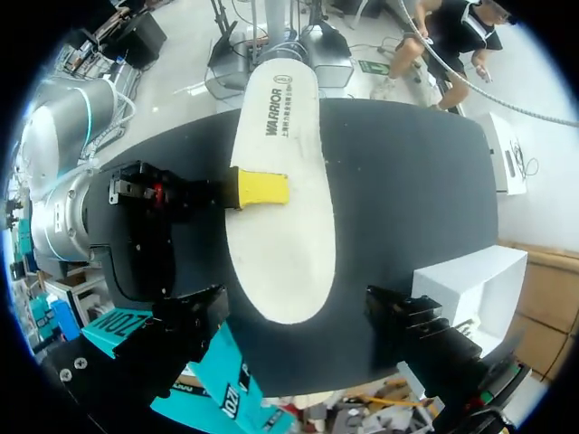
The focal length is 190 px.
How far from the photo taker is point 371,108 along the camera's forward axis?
1.027 feet

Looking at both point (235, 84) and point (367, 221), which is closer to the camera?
point (367, 221)

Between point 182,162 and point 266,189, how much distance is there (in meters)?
0.286

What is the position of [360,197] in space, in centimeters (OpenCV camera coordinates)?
(11.5, -4.5, 32.3)

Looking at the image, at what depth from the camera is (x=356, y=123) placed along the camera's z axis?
0.314 meters

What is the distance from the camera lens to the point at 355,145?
1.039 feet

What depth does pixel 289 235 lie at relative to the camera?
0.142m

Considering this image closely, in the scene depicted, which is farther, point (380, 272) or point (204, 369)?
point (380, 272)

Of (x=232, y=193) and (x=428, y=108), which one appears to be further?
(x=428, y=108)

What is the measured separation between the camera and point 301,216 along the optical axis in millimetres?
143

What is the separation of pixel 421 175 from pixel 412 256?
0.545 feet

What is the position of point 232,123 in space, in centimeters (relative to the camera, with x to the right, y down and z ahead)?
(-11.6, -18.6, 30.9)

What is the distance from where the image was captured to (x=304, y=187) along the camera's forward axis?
5.66 inches

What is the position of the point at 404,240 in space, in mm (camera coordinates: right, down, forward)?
(214, 33, 330)

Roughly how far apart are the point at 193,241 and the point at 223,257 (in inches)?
2.66

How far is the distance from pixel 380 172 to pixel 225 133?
11.62 inches

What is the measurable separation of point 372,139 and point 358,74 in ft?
3.855

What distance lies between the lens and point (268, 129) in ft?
0.461

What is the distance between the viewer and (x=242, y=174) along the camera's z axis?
117 millimetres

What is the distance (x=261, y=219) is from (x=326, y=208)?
50mm

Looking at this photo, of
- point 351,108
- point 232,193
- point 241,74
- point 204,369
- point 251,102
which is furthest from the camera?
point 241,74

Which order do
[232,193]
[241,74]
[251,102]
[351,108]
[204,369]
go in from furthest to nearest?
[241,74] > [351,108] > [204,369] > [251,102] > [232,193]

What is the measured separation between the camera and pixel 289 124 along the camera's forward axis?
0.142 m
